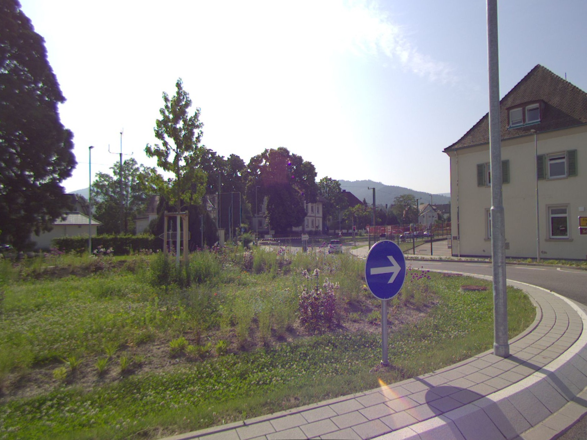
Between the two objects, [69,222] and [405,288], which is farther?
[69,222]

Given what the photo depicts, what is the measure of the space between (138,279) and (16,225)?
97.8ft

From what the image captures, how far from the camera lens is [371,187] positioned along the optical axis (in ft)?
241

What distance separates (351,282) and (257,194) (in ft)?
220

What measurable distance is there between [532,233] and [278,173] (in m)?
51.0

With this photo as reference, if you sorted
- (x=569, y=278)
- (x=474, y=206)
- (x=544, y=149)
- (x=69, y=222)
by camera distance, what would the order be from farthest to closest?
(x=69, y=222) > (x=474, y=206) > (x=544, y=149) > (x=569, y=278)

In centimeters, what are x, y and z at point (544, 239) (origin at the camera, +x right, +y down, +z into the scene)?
(1759, 135, 2422)

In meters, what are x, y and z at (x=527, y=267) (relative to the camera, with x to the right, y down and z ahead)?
(10.29, 2.02, 15.29)

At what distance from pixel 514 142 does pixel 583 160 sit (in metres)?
4.57

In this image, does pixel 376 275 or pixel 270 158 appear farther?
pixel 270 158

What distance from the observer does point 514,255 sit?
72.1 ft

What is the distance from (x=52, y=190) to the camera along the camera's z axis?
107 feet

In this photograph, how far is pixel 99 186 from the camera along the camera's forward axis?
7861 centimetres

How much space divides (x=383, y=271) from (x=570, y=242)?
2614cm

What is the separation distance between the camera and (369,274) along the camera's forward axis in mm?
3634

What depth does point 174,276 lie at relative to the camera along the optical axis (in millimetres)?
10470

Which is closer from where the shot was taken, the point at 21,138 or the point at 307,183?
the point at 21,138

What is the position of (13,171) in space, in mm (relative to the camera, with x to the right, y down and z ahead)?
(-23067, -3876, 31439)

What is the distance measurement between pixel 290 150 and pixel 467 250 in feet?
171

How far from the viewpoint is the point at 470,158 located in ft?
93.3

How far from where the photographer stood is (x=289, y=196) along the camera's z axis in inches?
2907

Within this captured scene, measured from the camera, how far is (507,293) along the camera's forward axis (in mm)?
7385

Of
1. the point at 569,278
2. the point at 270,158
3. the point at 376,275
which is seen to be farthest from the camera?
the point at 270,158
